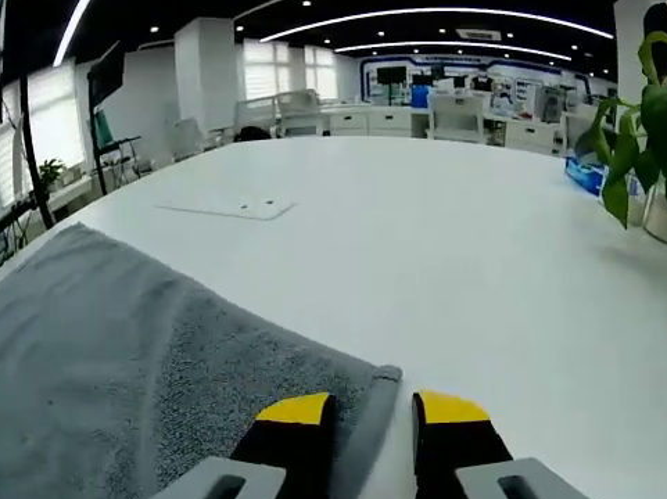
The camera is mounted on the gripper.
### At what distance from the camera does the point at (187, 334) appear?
17.6 cm

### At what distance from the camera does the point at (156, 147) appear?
405.9 cm

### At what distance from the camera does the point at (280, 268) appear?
23.7 cm

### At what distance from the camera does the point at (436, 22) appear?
437.2 cm

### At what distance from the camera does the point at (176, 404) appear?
12.7 cm

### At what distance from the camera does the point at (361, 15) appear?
400.5 cm

